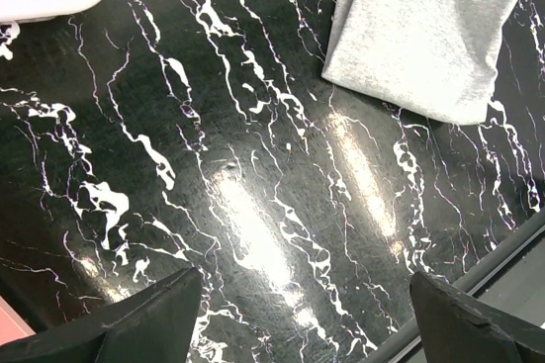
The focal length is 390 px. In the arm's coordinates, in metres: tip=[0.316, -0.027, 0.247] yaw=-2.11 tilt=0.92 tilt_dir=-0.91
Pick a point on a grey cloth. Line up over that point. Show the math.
Grey cloth: pixel (418, 50)
Spot straight below the gripper: (200, 243)
Offset right in the image ≈ 0.237 m
Offset up in the image ≈ 0.219 m
Image right, in the arm's axes = (cos(yaw), sin(yaw)) = (cos(-2.11), sin(-2.11)) = (-0.513, -0.858)
Image up, in the arm's axes = (-sin(yaw), cos(yaw)) = (0.858, -0.513)
Move = offset right × image right + offset up × image up = 0.237 × (-0.513, -0.858) + 0.219 × (0.858, -0.513) = (0.066, -0.316) m
New position = tip + move = (0.316, -0.027) + (0.066, -0.316) = (0.382, -0.343) m
Length of the move = √(0.066² + (-0.316)²) = 0.323 m
Lined up before the move (within 0.02 m)? 0.323 ≥ 0.02, so no
